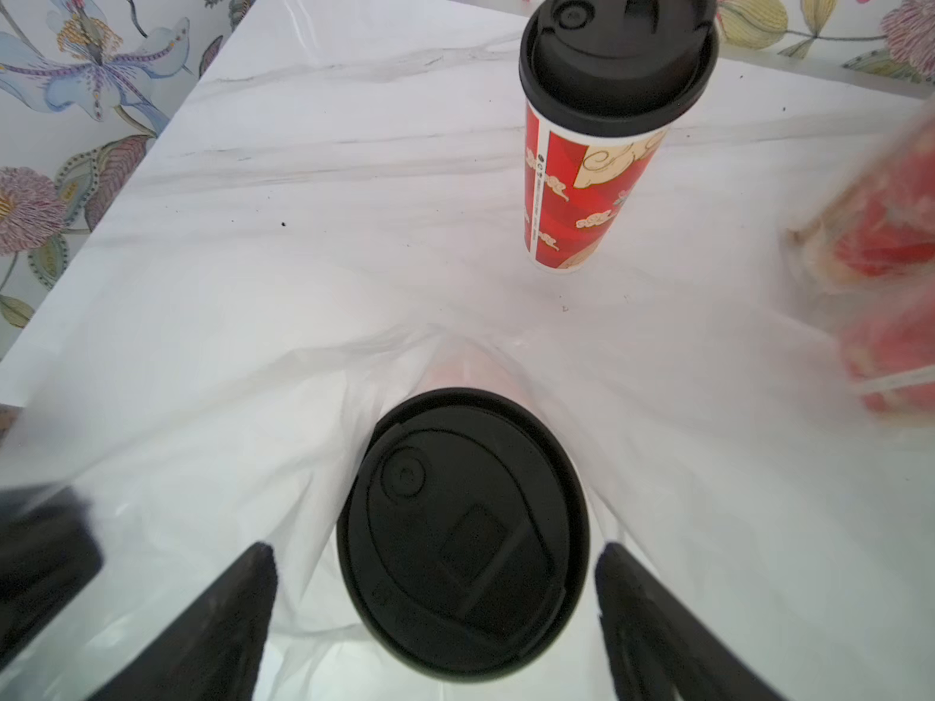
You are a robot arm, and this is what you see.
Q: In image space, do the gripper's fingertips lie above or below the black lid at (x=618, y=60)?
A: Below.
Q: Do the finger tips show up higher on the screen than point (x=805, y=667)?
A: Yes.
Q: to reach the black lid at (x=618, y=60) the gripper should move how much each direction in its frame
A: Right: 0.078 metres / up: 0.112 metres / forward: 0.142 metres.
